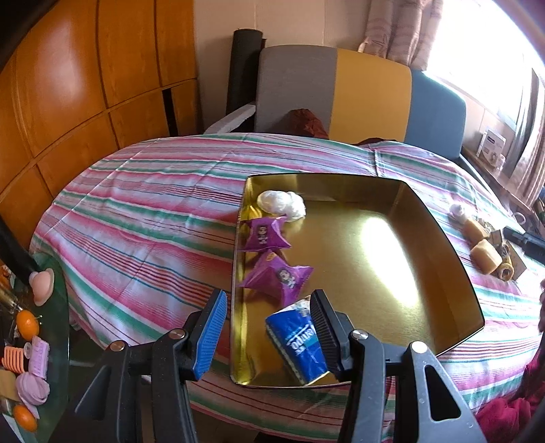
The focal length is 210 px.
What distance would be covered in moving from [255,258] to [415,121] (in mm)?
1037

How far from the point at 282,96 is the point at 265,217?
872 mm

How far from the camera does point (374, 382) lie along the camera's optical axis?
0.05 meters

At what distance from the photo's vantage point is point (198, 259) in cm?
26.4

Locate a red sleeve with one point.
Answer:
[511,415]

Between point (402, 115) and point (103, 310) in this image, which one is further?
point (402, 115)

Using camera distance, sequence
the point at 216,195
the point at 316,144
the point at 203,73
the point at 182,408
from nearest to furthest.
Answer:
1. the point at 182,408
2. the point at 216,195
3. the point at 316,144
4. the point at 203,73

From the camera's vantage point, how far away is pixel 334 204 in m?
0.33

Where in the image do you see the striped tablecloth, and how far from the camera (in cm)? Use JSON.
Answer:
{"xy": [143, 218], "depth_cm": 32.3}

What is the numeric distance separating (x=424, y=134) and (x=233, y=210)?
1.03 m

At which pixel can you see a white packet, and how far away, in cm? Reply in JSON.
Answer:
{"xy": [282, 204], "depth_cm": 27.5}

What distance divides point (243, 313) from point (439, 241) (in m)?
0.28

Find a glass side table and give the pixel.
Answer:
(57, 306)

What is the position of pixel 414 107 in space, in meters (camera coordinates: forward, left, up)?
(0.671, -0.700, 0.621)

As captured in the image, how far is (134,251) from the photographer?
270 mm

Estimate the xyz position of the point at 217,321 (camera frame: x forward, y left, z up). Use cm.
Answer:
(9.7, 2.6, -4.2)

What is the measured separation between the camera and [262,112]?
922 mm

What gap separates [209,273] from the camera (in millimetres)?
249

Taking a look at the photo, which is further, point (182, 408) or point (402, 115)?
point (402, 115)

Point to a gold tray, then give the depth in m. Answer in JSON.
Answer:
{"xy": [374, 272], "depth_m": 0.244}

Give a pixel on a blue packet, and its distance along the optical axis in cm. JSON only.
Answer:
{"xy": [300, 344], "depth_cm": 16.0}

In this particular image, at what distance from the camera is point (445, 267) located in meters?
0.21

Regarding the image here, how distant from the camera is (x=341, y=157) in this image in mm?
455
